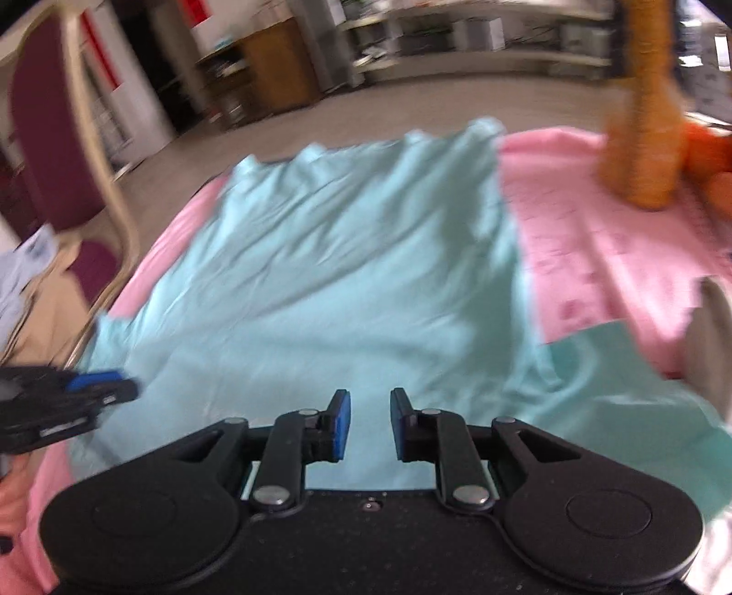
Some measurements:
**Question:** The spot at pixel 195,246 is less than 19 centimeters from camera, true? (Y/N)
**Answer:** N

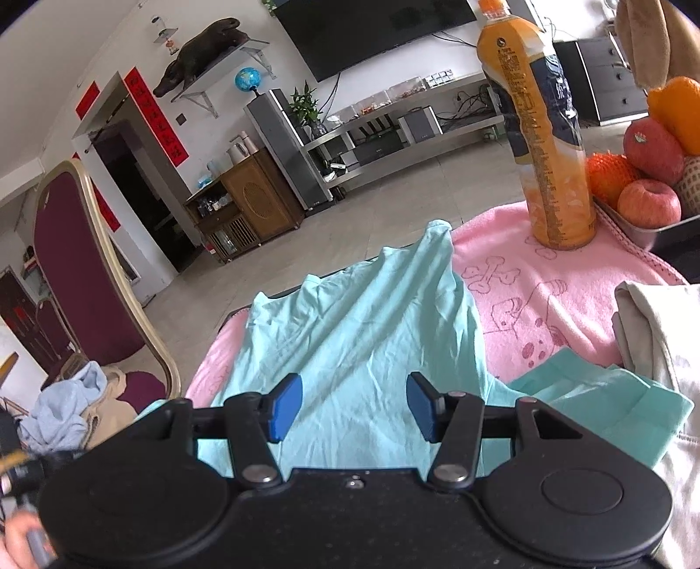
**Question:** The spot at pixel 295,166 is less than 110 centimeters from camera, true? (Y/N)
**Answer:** N

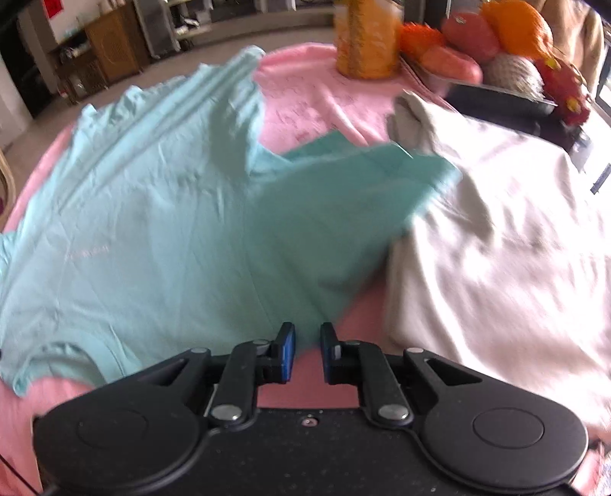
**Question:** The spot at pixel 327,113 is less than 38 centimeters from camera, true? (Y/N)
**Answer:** Y

